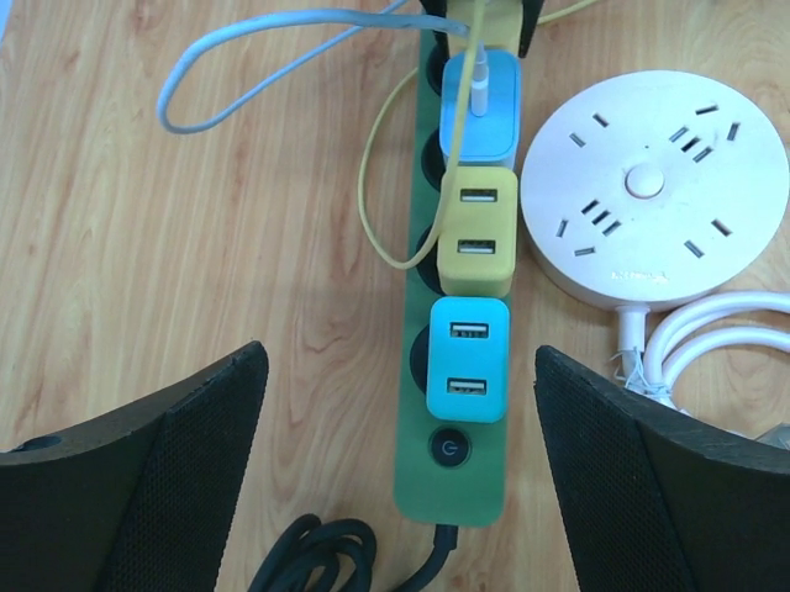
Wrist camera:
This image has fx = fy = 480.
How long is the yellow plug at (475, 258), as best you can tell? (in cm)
4.4 centimetres

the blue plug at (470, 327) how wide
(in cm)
2.5 centimetres

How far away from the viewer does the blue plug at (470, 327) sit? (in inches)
6.2 inches

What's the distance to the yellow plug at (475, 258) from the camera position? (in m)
0.160 metres

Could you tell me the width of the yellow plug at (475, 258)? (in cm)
2.5 centimetres

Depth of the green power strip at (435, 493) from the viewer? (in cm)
17.7 centimetres

